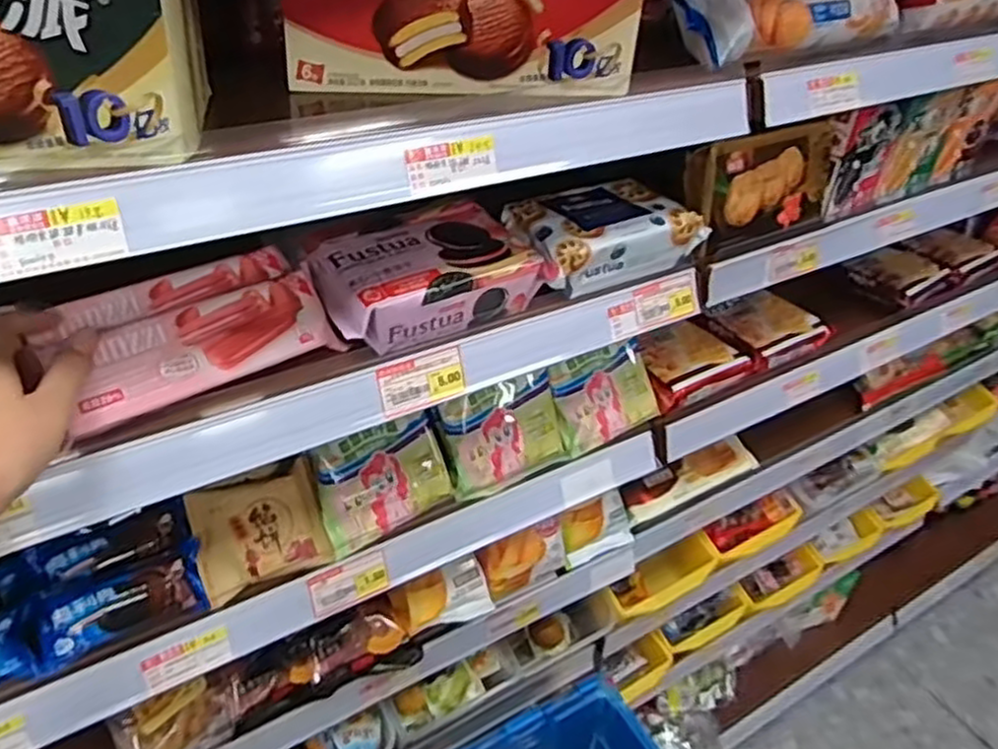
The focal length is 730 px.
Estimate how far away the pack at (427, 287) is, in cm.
57.8
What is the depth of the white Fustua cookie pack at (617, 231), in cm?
64.9
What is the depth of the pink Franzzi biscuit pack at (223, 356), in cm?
50.4
